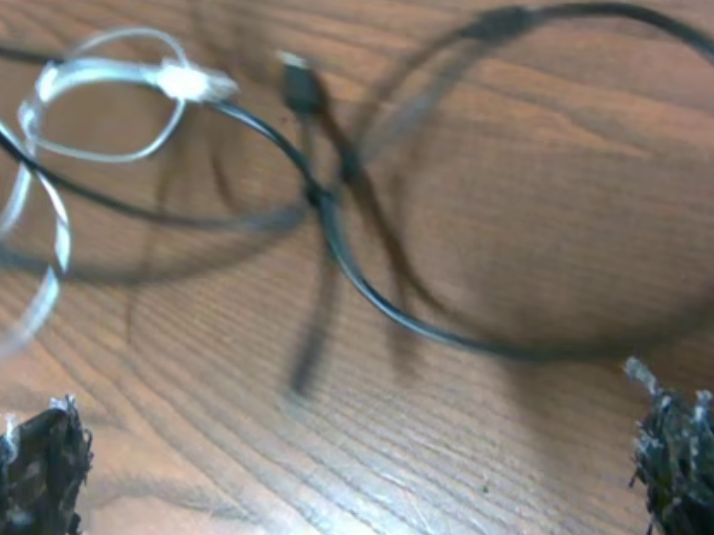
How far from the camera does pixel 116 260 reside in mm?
287

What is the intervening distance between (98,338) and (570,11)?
26.3cm

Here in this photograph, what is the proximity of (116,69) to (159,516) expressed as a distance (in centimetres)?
26.3

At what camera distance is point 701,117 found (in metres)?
0.197

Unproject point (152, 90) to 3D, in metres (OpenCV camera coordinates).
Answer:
(-0.120, -0.104, 0.322)

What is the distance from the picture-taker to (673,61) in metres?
0.207

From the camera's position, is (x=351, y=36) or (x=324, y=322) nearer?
(x=324, y=322)

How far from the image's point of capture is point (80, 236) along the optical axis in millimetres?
304

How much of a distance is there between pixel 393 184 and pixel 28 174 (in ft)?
0.809

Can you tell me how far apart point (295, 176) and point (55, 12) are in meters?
0.275

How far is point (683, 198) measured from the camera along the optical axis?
19.0 centimetres

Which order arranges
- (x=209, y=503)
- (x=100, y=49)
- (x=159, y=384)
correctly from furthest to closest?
(x=100, y=49) → (x=159, y=384) → (x=209, y=503)

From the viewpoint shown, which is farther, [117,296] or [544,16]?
[117,296]

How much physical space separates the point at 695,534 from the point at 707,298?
0.407 feet

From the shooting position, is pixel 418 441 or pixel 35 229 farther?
pixel 35 229

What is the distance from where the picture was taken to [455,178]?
0.227 meters

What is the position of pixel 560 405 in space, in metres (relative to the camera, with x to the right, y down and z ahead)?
(0.066, 0.045, 0.185)

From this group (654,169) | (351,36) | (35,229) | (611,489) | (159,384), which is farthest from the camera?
(35,229)

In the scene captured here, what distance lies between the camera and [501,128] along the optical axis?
0.226 metres

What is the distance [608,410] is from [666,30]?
0.477 feet

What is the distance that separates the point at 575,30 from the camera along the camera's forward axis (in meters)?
0.227

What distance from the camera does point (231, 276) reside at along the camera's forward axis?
0.255 m

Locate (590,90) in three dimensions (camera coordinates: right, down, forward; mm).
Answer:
(91, -69, 216)
